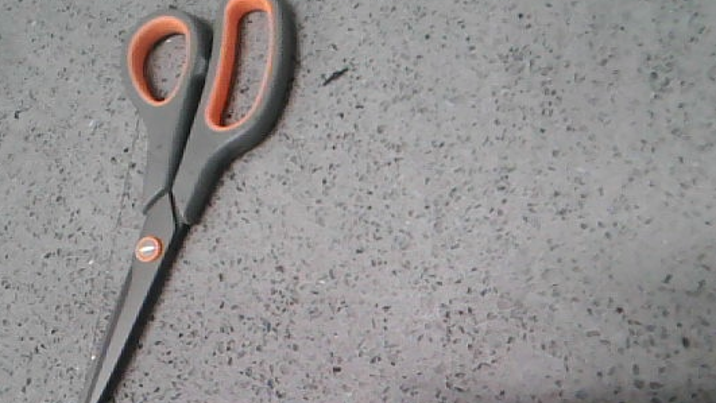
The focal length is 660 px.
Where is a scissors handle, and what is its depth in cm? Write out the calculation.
Pixel: (216, 144)
Opposite edges: (203, 101), (276, 120)
Size in pixels = √((276 - 203)² + (120 - 101)²) = 75 px
True size ≈ 3.2 cm
Distance from the camera = focal length × true size / size in pixels = 660 × 3.2 / 75 = 28.2 cm
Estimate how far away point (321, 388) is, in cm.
23.7
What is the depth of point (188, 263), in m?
0.267
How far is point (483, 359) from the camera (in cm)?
22.3
